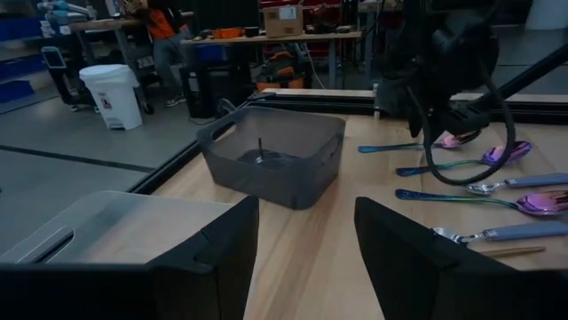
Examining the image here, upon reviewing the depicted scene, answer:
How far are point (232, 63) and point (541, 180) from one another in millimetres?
2596

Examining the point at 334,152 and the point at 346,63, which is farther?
the point at 346,63

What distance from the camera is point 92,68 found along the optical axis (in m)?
2.785

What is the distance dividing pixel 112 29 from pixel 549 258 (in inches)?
139.33

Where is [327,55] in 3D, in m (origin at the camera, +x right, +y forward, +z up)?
(0.403, 2.813, 1.051)

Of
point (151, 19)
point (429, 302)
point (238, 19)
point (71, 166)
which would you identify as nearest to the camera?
point (429, 302)

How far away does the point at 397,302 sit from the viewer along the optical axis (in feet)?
0.252

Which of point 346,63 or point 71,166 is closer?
point 71,166

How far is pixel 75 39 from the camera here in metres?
3.085

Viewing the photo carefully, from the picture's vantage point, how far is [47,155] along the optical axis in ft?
8.329

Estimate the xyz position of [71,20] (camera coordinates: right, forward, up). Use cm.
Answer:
(-220.0, 291.6, 146.4)

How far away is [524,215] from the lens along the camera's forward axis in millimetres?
336

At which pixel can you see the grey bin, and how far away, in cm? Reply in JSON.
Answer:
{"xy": [270, 160], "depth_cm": 49.8}

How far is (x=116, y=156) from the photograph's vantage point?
94.08 inches

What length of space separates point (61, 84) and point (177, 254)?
14.129 ft

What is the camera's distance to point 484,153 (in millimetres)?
461

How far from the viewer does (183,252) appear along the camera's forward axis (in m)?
0.063

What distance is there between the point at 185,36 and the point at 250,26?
81.6cm
